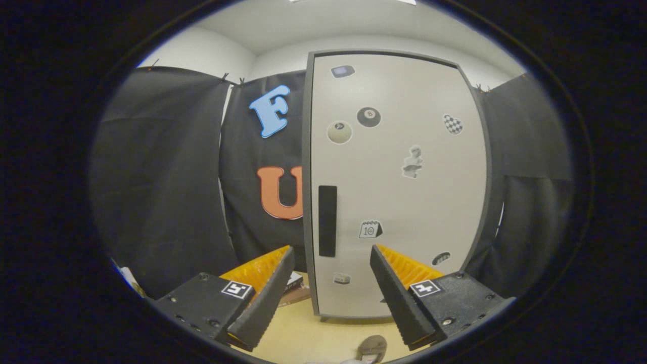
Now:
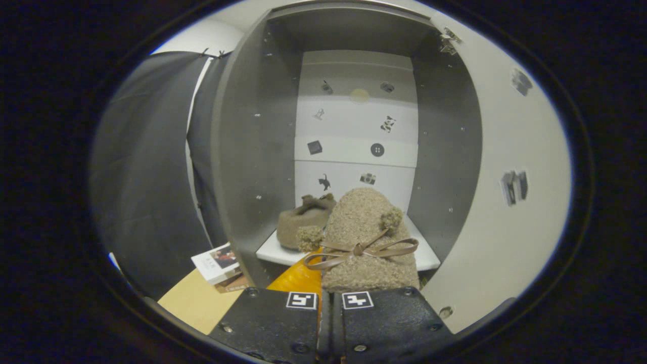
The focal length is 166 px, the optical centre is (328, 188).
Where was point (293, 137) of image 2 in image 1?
hidden
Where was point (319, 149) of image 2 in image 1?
hidden
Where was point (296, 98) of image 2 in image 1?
hidden
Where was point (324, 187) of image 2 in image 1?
hidden
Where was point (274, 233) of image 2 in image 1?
hidden
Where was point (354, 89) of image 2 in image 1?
hidden
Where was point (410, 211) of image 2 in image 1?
hidden
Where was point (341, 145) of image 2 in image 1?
hidden
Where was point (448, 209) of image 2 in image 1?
hidden
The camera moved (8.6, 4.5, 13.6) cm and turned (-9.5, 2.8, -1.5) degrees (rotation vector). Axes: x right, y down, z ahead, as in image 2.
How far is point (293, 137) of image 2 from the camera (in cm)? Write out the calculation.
In image 1: hidden, so can't triangulate
Depth ≈ 43.5 cm
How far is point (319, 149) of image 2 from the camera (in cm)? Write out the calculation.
In image 1: hidden, so can't triangulate
Depth ≈ 44.9 cm
